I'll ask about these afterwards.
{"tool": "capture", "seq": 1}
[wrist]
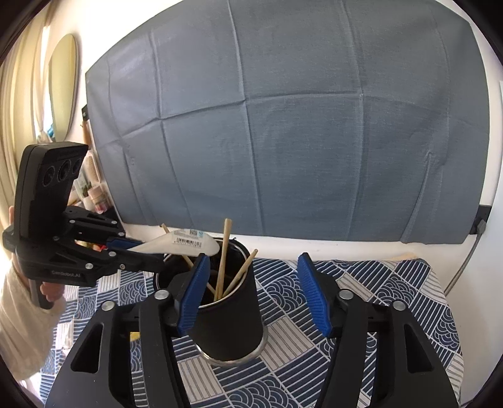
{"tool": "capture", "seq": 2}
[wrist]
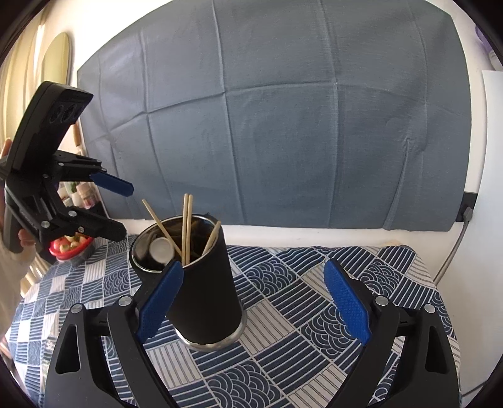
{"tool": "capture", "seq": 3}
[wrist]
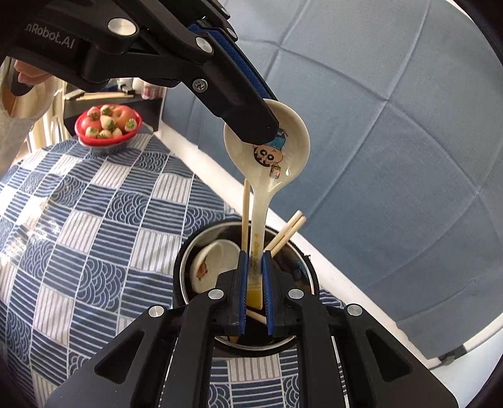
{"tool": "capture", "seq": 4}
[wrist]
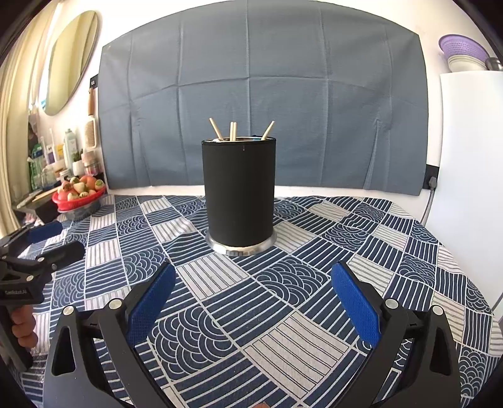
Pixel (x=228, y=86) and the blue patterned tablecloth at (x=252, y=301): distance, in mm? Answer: From pixel (x=228, y=86) to the blue patterned tablecloth at (x=252, y=301) it is 498 mm.
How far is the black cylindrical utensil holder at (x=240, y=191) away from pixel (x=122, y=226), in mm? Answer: From the black cylindrical utensil holder at (x=240, y=191) to pixel (x=122, y=226) it is 287 mm.
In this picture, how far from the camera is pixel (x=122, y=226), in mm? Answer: From where the picture was taken, pixel (x=122, y=226) is about 349 mm away.
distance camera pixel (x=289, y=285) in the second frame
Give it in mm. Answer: Pixel (x=289, y=285) in the second frame is at a depth of 312 mm.
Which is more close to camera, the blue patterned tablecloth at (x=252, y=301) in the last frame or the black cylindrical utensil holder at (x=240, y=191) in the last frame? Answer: From the camera's viewpoint, the closer of the blue patterned tablecloth at (x=252, y=301) in the last frame and the black cylindrical utensil holder at (x=240, y=191) in the last frame is the blue patterned tablecloth.
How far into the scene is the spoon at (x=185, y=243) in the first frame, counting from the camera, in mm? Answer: Measured from the camera, the spoon at (x=185, y=243) in the first frame is 172 mm away.
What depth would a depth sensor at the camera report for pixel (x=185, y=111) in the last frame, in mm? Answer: The camera sees pixel (x=185, y=111) in the last frame at a depth of 478 mm.
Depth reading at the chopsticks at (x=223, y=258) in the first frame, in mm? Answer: Seen from the camera, the chopsticks at (x=223, y=258) in the first frame lies at a depth of 205 mm.
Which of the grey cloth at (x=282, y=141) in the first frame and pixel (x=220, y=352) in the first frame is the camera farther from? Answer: Of the grey cloth at (x=282, y=141) in the first frame and pixel (x=220, y=352) in the first frame, the one farther from the camera is the grey cloth at (x=282, y=141) in the first frame.
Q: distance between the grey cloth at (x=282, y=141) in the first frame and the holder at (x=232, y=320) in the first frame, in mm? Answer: In the real scene, the grey cloth at (x=282, y=141) in the first frame and the holder at (x=232, y=320) in the first frame are separated by 296 mm, point to point.
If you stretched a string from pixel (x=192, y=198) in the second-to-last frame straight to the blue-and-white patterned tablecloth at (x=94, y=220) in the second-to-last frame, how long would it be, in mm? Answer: The distance separating pixel (x=192, y=198) in the second-to-last frame and the blue-and-white patterned tablecloth at (x=94, y=220) in the second-to-last frame is roughly 199 mm.
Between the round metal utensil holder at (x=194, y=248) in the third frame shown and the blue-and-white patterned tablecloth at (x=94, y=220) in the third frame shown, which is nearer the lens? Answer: For the blue-and-white patterned tablecloth at (x=94, y=220) in the third frame shown versus the round metal utensil holder at (x=194, y=248) in the third frame shown, closer to the camera is the round metal utensil holder.
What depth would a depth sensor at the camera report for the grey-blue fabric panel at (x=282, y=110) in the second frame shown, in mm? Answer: The grey-blue fabric panel at (x=282, y=110) in the second frame shown is at a depth of 318 mm.
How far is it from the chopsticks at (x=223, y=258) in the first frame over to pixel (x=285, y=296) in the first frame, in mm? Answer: The distance of the chopsticks at (x=223, y=258) in the first frame from pixel (x=285, y=296) in the first frame is about 175 mm.
